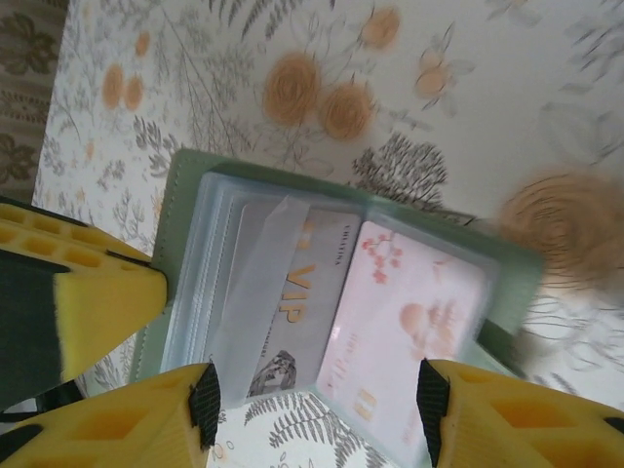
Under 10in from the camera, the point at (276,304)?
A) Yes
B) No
A)
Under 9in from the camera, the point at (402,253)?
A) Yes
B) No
A)
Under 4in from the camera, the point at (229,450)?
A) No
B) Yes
A)
